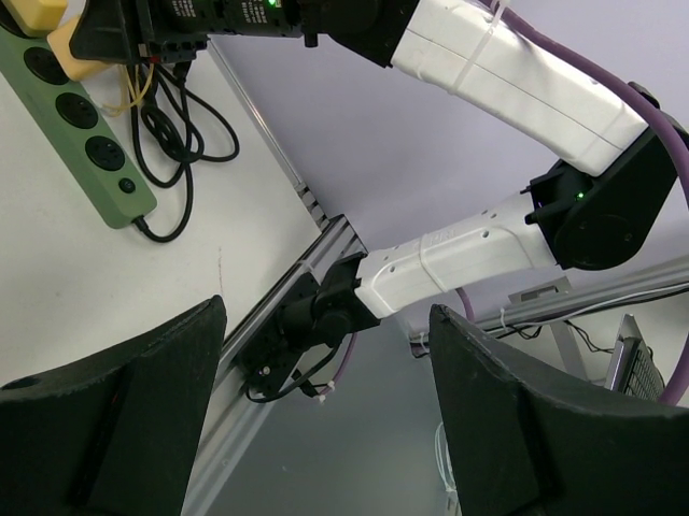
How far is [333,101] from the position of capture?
2.269 ft

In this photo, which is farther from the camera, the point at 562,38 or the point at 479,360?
the point at 562,38

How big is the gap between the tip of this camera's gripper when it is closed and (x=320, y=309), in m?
0.330

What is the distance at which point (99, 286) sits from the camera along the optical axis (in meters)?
0.387

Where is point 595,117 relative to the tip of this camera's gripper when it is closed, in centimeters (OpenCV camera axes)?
(18.2, -11.8, 14.2)

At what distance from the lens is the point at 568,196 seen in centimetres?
33.4

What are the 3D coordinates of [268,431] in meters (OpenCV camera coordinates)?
(-0.086, 0.198, 0.486)

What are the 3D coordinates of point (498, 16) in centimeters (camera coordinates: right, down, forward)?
(10.6, -16.5, 28.2)

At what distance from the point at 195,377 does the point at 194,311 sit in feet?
0.068

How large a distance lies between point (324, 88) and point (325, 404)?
492 mm

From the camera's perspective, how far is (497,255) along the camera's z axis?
14.93 inches

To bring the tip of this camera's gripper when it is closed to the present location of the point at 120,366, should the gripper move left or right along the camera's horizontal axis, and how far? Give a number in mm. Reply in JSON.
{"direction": "left", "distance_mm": 40}

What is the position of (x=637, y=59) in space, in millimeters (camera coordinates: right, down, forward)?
(381, -260, 538)

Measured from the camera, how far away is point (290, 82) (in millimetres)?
699

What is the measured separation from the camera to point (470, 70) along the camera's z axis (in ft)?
0.956

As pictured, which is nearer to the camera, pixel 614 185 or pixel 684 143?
pixel 684 143

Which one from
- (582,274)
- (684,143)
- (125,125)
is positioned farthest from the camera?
(582,274)

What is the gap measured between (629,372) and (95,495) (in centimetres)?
62.9

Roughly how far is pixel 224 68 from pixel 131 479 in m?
0.694

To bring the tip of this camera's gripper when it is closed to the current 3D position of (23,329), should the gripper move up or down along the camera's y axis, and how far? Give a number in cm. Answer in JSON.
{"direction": "down", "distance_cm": 3.6}

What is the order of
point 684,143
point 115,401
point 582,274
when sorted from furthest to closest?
point 582,274 → point 684,143 → point 115,401

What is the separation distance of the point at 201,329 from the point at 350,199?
0.664 m

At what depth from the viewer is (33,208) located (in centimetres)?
36.3

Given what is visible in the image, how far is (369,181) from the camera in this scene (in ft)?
2.438

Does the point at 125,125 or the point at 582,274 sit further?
the point at 582,274

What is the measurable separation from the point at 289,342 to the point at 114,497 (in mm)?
452

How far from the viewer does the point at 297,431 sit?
0.521m
